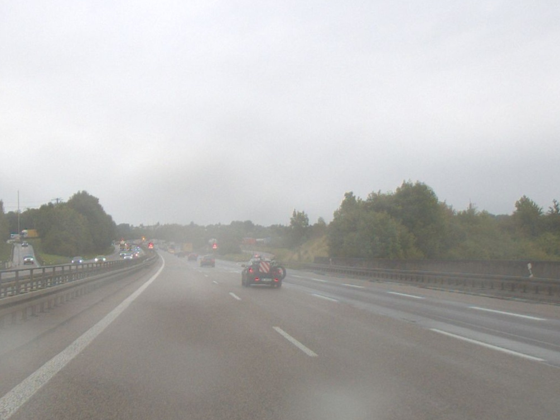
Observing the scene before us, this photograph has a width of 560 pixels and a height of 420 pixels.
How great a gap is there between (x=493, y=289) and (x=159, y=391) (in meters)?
35.2

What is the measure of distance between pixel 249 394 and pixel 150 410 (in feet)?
5.32

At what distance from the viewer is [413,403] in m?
10.0

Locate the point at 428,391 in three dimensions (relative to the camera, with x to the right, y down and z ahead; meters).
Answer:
(1.79, 2.10, 11.01)

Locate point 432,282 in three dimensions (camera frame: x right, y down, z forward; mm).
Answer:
(9142, 4200, 55143)

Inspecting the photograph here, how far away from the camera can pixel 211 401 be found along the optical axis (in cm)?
992

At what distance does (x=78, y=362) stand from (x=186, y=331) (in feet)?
20.0

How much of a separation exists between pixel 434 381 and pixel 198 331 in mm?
8241

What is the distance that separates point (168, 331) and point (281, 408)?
10043 millimetres

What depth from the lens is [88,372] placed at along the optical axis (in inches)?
469

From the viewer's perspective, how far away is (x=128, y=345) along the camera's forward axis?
16169 mm

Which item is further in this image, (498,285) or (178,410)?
(498,285)

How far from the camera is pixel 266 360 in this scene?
45.5ft

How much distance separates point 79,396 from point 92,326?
10.6 metres

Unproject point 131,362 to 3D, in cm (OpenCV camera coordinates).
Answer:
(-225, 220, 1342)

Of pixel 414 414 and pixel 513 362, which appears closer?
pixel 414 414

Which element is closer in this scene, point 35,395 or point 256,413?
point 256,413

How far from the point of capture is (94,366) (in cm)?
1275

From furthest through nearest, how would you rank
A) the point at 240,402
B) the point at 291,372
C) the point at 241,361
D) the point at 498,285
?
the point at 498,285 → the point at 241,361 → the point at 291,372 → the point at 240,402

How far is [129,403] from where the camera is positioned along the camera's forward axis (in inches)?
379

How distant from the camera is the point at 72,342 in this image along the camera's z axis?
16.5 meters

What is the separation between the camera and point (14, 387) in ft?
34.6

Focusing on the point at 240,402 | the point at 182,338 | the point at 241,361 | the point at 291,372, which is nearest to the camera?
the point at 240,402
